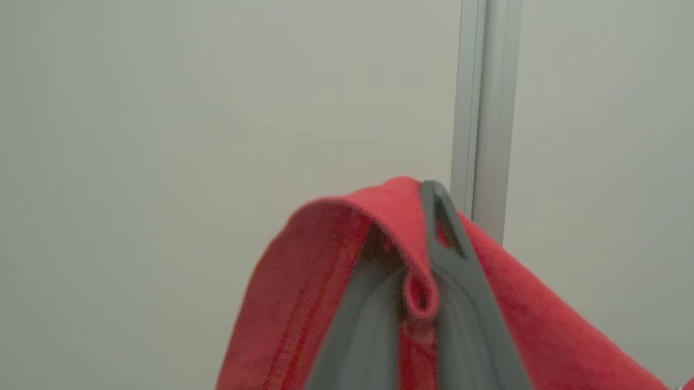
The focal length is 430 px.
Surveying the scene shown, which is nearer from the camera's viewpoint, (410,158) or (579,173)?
(410,158)

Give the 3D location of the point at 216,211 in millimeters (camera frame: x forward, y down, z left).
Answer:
(400, 14, 112)

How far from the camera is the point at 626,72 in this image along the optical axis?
0.442 m

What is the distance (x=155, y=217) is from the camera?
394 mm

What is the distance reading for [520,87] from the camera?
425 millimetres

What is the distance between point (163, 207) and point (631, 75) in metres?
0.516

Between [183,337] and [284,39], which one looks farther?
[183,337]

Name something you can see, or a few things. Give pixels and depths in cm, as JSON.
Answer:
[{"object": "pale wall", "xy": [132, 83], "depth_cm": 37.2}, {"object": "metal post", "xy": [482, 41], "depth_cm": 42.4}]

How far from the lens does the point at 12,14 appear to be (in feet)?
1.144

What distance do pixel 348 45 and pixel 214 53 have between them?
0.115 m

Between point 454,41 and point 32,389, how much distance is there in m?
0.505

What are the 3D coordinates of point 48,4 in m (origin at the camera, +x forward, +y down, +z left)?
(0.351, -0.147, 0.228)

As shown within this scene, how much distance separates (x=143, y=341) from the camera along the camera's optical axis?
428mm

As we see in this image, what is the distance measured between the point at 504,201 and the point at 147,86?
360mm

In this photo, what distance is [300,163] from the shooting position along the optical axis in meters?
0.402

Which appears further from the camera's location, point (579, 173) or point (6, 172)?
point (579, 173)

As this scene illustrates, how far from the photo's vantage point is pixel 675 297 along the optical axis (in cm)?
50.5

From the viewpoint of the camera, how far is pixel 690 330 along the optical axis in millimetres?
518
